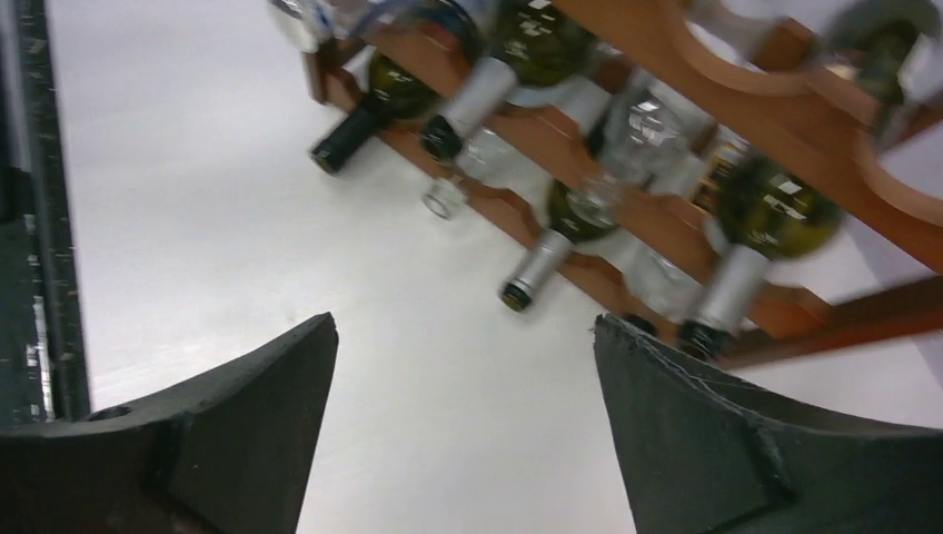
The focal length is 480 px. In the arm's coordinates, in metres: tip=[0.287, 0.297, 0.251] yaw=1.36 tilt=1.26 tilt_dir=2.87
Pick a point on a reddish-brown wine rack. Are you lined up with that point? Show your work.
Reddish-brown wine rack: pixel (667, 55)
Spot straight below the gripper: (411, 402)
Error right in the picture ≈ 0.091 m
Error up in the picture ≈ 0.125 m
Picture right, in the arm's axes = (cos(yaw), sin(yaw)) = (cos(1.36), sin(1.36)) = (0.209, 0.978)
Picture up, in the arm's axes = (-sin(yaw), cos(yaw)) = (-0.978, 0.209)
Move = error right × picture right + error up × picture up = 0.091 × (0.209, 0.978) + 0.125 × (-0.978, 0.209) = (-0.103, 0.115) m
Goal = tip + move = (0.287, 0.297) + (-0.103, 0.115) = (0.184, 0.412) m
Length of the move = √((-0.103)² + 0.115²) = 0.154 m
Lined up (within 0.02 m)? 0.154 ≥ 0.02, so no
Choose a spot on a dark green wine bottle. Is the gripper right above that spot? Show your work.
Dark green wine bottle: pixel (773, 211)
Spot straight below the gripper: (411, 402)
Error right in the picture ≈ 0.197 m
Error up in the picture ≈ 0.093 m
Picture right, in the arm's axes = (cos(yaw), sin(yaw)) = (cos(1.36), sin(1.36)) = (0.209, 0.978)
Picture up, in the arm's axes = (-sin(yaw), cos(yaw)) = (-0.978, 0.209)
Move = error right × picture right + error up × picture up = 0.197 × (0.209, 0.978) + 0.093 × (-0.978, 0.209) = (-0.050, 0.212) m
Goal = tip + move = (0.287, 0.297) + (-0.050, 0.212) = (0.237, 0.509) m
Length of the move = √((-0.050)² + 0.212²) = 0.218 m
Lined up (within 0.02 m)? 0.218 ≥ 0.02, so no
